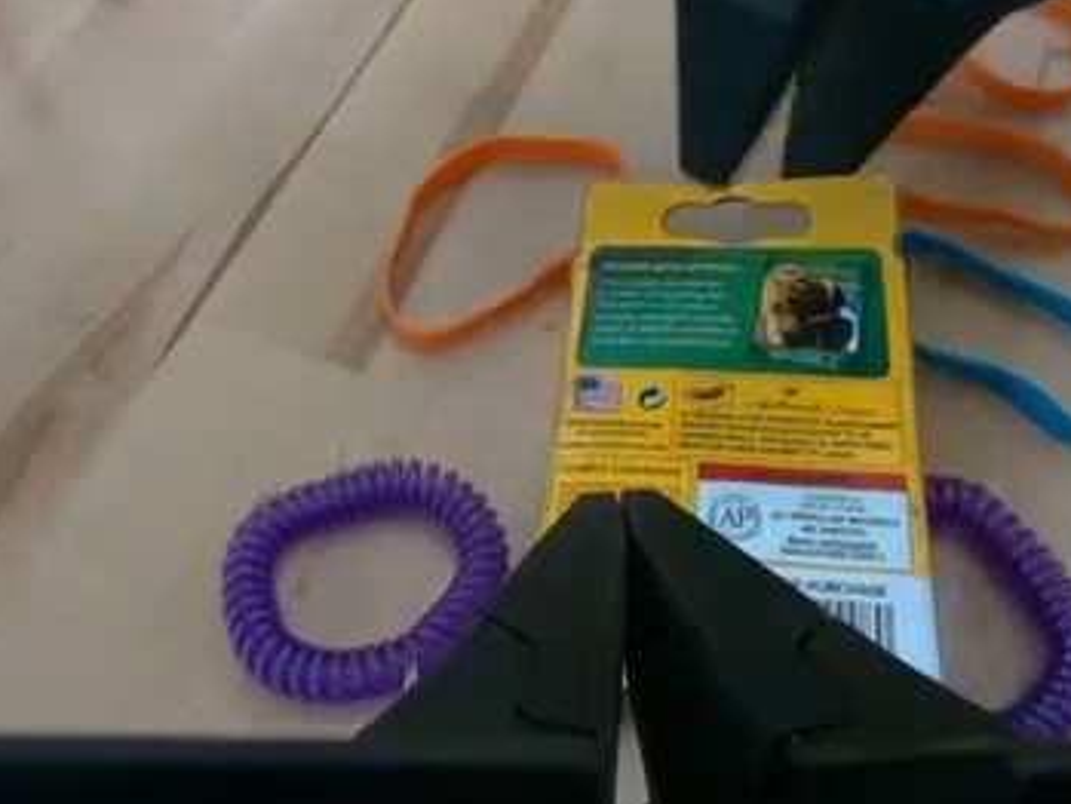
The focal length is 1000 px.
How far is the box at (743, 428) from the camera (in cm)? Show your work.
Actual size ~ 6.8 cm
Edge pixels: (555, 431), (914, 426)
Apparent size = sqrt((914 - 555)**2 + (431 - 426)**2) = 359 px
Distance = focal length * actual size / apparent size = 1000 * 6.8 / 359 = 18.9 cm
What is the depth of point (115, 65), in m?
0.277
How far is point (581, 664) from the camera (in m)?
0.066
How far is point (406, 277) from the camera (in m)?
0.236
